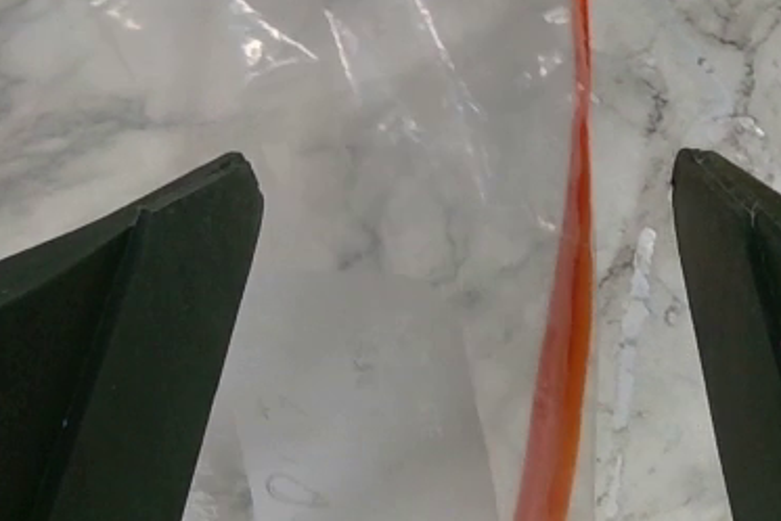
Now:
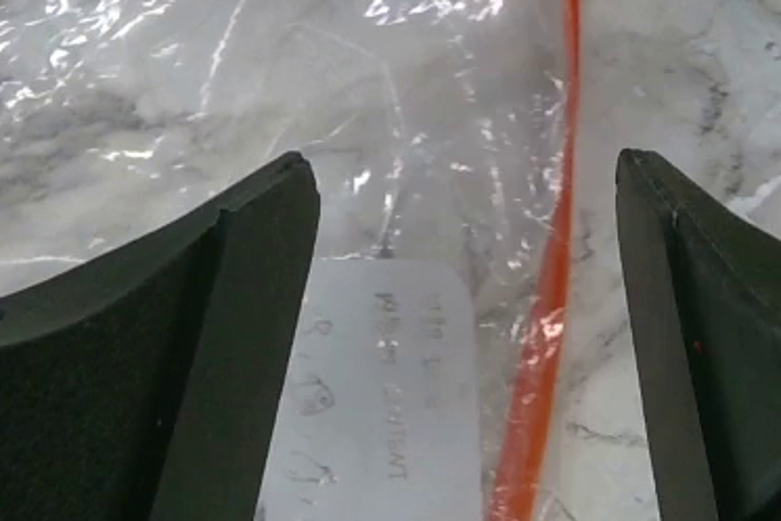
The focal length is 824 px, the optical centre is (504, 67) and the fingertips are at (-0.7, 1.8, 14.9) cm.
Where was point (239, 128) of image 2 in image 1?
[241, 129]
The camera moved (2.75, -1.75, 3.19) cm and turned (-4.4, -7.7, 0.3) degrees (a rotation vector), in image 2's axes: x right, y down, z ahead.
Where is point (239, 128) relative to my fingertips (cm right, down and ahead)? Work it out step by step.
Same point in image 1: (241, 129)
Lens distortion: small
Corrected for the turn = (241, 129) rotated by (4.4, 7.7, -0.3) degrees = (359, 66)
Parallax in x = 359 - 239 = 120 px
Pixels from centre = 359 - 504 = -145 px
Depth = (focal length * move right - pixels from centre * move ahead) / parallax = (824 * 2.75 - (-145) * 3.19) / 120 = (2266 - (-462.55)) / 120 = 2728.55 / 120 = 22.7 cm
Right of the camera = (x - centre x) * depth / focal length = (239 - 504) * 22.7 / 824 = -7.3 cm
Down from the camera = (y - centre y) * depth / focal length = (128 - 67) * 22.7 / 824 = 1.7 cm
Offset = (right, down, depth) - fingertips = (-7.3, 1.7, 22.7) - (-0.7, 1.8, 14.9) = (-6.6, -0.1, 7.8) cm
Between the fingers? no
